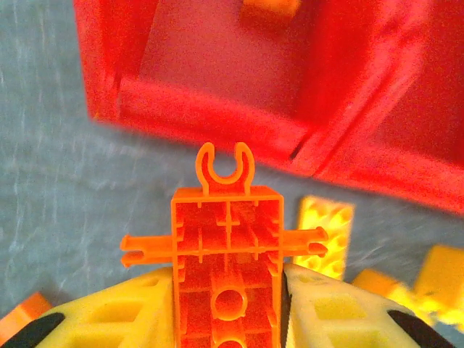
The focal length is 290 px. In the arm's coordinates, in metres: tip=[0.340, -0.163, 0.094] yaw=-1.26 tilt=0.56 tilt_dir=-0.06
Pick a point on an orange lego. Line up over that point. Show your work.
Orange lego: at (227, 246)
Where the gripper would land: (232, 280)
Error right in the image ≈ -0.004 m
Error up in the image ≈ 0.014 m
Image right, in the arm's axes = (cos(yaw), sin(yaw)) = (cos(-1.26), sin(-1.26)) = (0.306, -0.952)
Image up, in the arm's axes = (-sin(yaw), cos(yaw)) = (0.952, 0.306)
Move = error right * image right + error up * image up = -0.004 * (0.306, -0.952) + 0.014 * (0.952, 0.306) = (0.012, 0.008) m
New position = tip + move = (0.340, -0.163) + (0.012, 0.008) = (0.352, -0.155) m
Length of the move = sqrt(0.012^2 + 0.008^2) = 0.014 m
Already lined up (within 0.02 m)? 0.014 < 0.02, so yes
